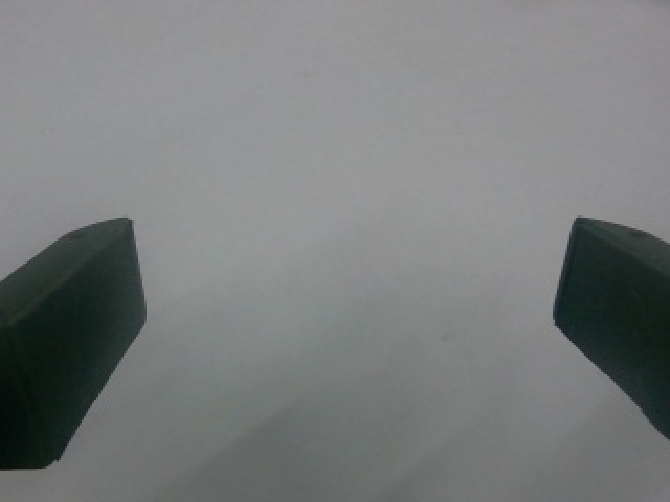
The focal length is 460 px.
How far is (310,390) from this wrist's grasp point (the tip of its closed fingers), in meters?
0.046

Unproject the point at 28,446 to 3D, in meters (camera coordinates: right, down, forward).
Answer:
(-0.044, 0.028, 0.063)

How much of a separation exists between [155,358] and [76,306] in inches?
2.81

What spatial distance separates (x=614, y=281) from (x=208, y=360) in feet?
0.358

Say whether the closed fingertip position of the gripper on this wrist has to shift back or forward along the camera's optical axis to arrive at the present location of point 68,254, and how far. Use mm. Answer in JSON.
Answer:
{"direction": "back", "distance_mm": 34}

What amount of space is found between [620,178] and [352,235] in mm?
113

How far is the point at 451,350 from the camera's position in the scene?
14.2 cm

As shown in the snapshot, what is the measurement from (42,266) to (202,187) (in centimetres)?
11.3

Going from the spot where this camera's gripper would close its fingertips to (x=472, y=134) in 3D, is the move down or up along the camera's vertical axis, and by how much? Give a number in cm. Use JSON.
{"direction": "up", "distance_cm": 5.4}

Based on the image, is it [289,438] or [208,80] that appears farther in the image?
[208,80]

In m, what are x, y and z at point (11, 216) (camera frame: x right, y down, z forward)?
(-0.127, -0.014, 0.173)

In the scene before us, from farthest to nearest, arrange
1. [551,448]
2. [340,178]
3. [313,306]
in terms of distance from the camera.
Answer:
[340,178], [313,306], [551,448]

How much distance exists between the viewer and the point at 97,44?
25.1 cm

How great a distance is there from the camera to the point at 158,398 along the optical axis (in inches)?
5.15

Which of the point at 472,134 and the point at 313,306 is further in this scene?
the point at 472,134

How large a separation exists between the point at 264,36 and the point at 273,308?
177 millimetres

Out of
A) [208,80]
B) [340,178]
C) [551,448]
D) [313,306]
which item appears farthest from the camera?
[208,80]

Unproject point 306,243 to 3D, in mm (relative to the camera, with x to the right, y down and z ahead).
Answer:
(-11, -3, 167)

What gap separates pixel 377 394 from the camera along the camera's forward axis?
133 millimetres

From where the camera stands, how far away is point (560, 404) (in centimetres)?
13.2

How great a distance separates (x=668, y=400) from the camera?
7.2 centimetres

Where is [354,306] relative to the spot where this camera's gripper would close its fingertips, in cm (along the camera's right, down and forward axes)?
(0.1, 1.6, 3.9)

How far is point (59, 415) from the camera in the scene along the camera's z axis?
68 mm

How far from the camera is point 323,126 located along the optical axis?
0.207 meters

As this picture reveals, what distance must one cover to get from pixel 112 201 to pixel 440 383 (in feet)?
0.463

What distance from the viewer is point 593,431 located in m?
0.127
